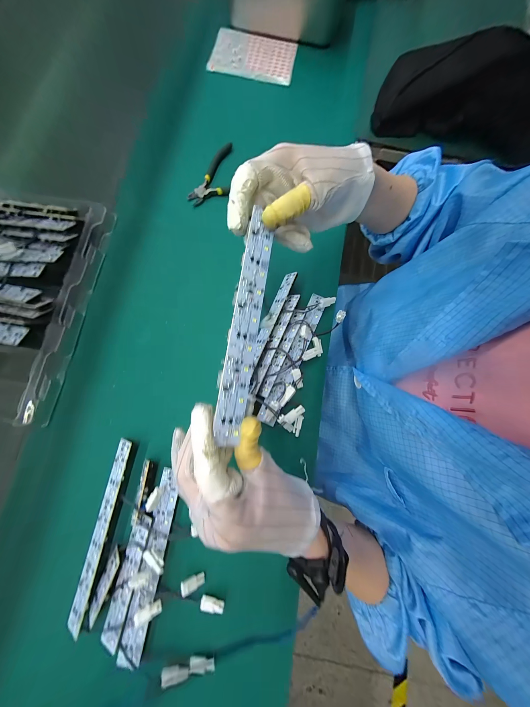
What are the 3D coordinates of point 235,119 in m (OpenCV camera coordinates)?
(-0.067, -0.527, 0.508)

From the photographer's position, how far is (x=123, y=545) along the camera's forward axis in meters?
0.258

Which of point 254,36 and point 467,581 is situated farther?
point 254,36

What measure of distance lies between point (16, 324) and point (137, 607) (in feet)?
1.203

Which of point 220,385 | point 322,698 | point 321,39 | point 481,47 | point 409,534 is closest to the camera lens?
point 220,385

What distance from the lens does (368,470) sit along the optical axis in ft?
0.975

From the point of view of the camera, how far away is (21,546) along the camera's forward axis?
12.21 inches

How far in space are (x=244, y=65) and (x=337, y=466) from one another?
0.717m

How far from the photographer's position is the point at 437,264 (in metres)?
0.264

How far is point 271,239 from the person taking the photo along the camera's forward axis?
19.7 centimetres

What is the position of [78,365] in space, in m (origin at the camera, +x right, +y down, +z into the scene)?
(-0.259, 0.016, 0.313)

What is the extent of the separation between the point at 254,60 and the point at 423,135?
35.1 centimetres

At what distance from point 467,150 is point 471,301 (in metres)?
0.414

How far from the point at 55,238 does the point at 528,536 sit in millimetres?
549

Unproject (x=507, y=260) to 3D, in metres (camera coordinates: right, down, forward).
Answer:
(0.182, -0.070, 0.170)

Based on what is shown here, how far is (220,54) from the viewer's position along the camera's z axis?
0.422m

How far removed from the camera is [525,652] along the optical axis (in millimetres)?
138

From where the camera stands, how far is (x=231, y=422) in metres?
0.166

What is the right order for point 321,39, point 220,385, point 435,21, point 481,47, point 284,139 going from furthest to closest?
1. point 435,21
2. point 284,139
3. point 321,39
4. point 481,47
5. point 220,385

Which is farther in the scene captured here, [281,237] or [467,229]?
[467,229]

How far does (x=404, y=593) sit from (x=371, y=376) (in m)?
0.216

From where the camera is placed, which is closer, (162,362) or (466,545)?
(466,545)

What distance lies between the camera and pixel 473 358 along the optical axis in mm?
193
